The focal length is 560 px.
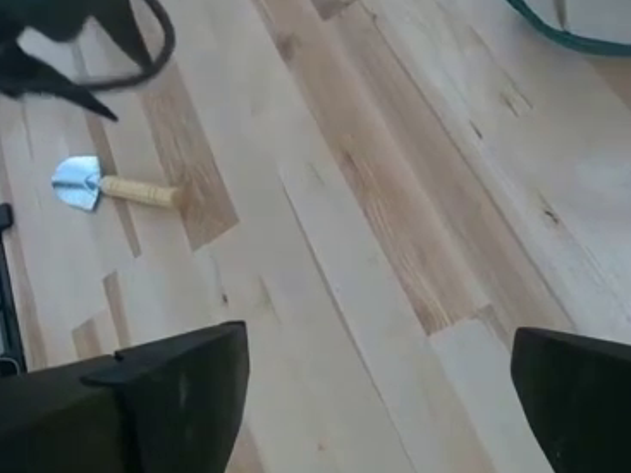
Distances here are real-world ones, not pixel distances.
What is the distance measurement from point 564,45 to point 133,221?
354mm

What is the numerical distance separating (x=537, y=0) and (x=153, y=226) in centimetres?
32.6

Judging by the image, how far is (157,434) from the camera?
7.1cm

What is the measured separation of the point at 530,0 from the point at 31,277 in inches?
18.06

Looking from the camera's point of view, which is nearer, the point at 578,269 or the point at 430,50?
the point at 578,269

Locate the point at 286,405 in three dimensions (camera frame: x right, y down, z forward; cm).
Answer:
(-1.9, 11.3, 37.1)

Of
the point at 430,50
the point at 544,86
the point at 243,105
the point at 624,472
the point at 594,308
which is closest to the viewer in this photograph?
the point at 624,472

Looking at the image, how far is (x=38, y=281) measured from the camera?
1.654 feet

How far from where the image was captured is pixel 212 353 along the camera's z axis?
90mm

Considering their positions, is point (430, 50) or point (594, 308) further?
point (430, 50)

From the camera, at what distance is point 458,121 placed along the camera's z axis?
38.0 cm

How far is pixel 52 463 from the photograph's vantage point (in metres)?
0.051

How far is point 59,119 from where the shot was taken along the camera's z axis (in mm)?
559

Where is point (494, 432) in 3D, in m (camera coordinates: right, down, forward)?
(0.103, 0.113, 0.314)

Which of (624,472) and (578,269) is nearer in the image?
(624,472)

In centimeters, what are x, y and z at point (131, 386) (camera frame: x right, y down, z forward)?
(-2.1, 1.7, 6.5)

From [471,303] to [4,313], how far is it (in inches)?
16.33

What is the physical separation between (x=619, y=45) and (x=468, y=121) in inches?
3.87

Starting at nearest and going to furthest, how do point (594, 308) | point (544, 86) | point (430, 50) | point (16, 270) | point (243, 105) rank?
point (594, 308) < point (544, 86) < point (430, 50) < point (243, 105) < point (16, 270)

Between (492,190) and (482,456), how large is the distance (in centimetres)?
16.3

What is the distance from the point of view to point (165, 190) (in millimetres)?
454

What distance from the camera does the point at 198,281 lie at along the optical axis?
0.432m

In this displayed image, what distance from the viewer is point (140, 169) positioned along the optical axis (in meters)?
0.492
